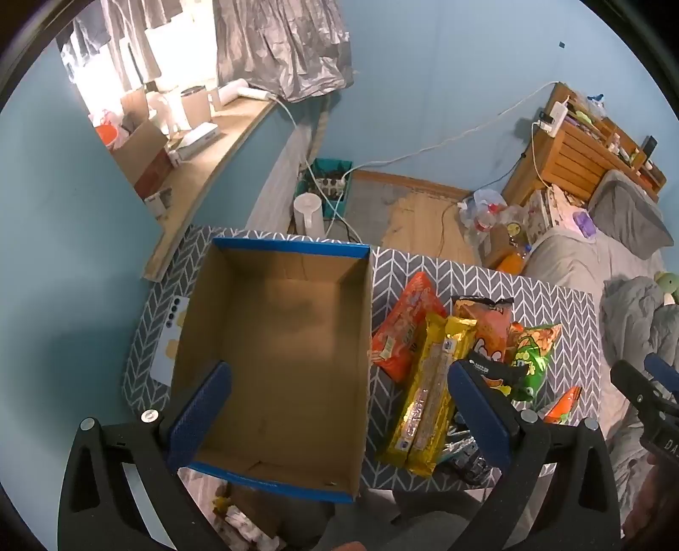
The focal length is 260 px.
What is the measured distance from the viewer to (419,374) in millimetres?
321

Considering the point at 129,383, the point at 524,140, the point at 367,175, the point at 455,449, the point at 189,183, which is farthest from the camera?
the point at 367,175

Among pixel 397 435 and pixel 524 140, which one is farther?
pixel 524 140

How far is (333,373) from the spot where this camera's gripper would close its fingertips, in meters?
0.244

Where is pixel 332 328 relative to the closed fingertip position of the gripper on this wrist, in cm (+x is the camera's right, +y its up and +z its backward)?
(-0.6, -3.1, -25.5)

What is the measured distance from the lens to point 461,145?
1113 mm

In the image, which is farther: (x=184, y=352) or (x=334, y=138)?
(x=334, y=138)

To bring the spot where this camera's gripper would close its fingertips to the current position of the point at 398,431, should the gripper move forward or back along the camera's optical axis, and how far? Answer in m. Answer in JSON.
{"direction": "forward", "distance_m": 0.162}

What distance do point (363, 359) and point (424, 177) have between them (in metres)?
1.377

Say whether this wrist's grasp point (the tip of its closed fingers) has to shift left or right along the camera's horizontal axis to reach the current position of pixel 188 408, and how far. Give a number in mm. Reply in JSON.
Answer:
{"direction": "left", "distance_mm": 50}

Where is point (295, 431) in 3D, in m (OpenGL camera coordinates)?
(-0.057, -0.205, -0.319)

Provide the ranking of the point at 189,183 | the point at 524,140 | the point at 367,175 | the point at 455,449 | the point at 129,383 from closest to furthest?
1. the point at 455,449
2. the point at 129,383
3. the point at 189,183
4. the point at 524,140
5. the point at 367,175

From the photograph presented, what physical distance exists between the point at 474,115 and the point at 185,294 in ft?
4.468

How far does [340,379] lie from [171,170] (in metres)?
0.632

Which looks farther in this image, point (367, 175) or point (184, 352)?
point (367, 175)

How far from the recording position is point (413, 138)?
1.157m

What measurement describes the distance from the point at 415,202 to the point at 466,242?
0.371 m

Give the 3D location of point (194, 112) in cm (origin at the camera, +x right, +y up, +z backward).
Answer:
(-43.0, 52.0, -57.4)

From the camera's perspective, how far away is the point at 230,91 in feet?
2.147

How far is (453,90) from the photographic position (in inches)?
33.40

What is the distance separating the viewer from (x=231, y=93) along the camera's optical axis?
664 mm

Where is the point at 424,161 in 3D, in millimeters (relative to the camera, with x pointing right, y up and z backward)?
(485, 685, -1274)

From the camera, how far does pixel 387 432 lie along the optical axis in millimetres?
318

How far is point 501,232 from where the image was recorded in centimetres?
106.3

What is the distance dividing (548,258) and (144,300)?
4.452 feet

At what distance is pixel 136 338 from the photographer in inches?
14.84

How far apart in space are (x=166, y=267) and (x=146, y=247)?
0.187ft
